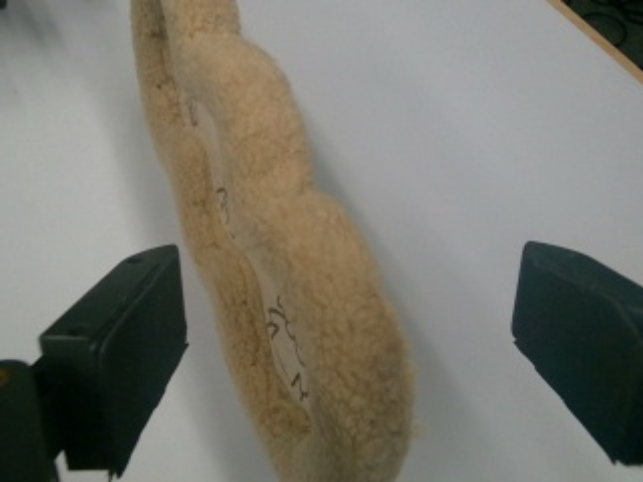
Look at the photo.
### Determine whether the point at (x=635, y=83) or the point at (x=13, y=334) is closer to the camera. Use a full sentence.
Looking at the point at (x=635, y=83) and the point at (x=13, y=334), what sits nearer the lens is the point at (x=13, y=334).

### is the point at (x=593, y=161) further away than 20 inches from cam
Return a boolean.
False

### Guess how far the point at (x=625, y=308) is from the lens. Roughly is fine. Use a full sentence.
The camera depth at the point at (x=625, y=308) is 3 inches.

### distance camera the point at (x=435, y=400)
Roughly is fine. Use a full sentence.
The point at (x=435, y=400) appears at a camera distance of 10 inches.

### Can you tell me which is farther away, the point at (x=63, y=183) or the point at (x=539, y=125)? Use a full sentence.
Between the point at (x=63, y=183) and the point at (x=539, y=125), the more distant from the lens is the point at (x=539, y=125).

### Not the pixel distance, the real one: how far is the point at (x=13, y=334) from the point at (x=635, y=83)? Roughly is fine. Use a full sentence.
distance from the point at (x=13, y=334) to the point at (x=635, y=83) is roughly 20 inches

